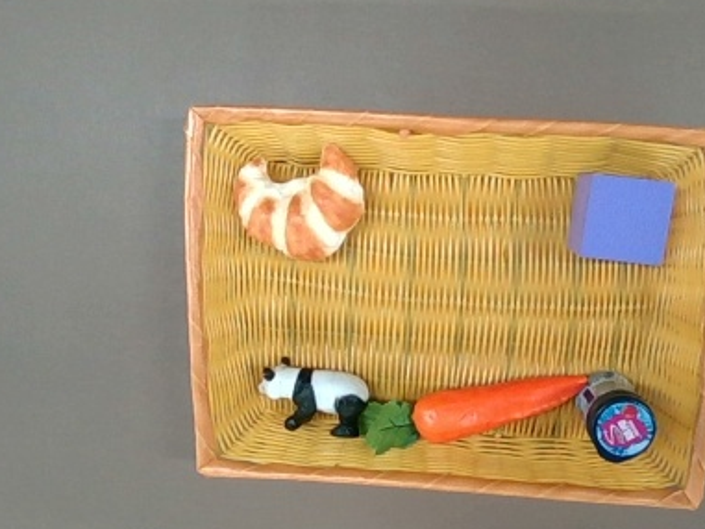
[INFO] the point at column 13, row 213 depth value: 64.2 cm
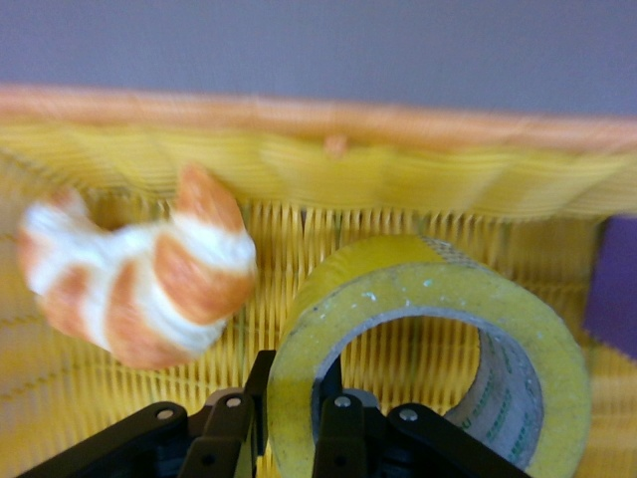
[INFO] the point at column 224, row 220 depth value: 15.5 cm
